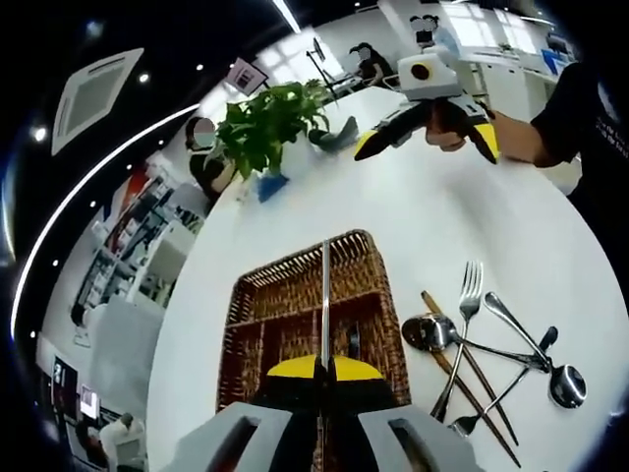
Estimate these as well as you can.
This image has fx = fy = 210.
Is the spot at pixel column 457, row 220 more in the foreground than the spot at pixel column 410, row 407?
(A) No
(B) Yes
(A)
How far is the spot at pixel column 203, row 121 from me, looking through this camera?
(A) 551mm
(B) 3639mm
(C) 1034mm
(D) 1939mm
(C)
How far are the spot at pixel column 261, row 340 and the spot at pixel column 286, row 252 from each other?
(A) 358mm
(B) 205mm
(B)
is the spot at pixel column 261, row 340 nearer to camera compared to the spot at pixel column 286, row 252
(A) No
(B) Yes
(B)
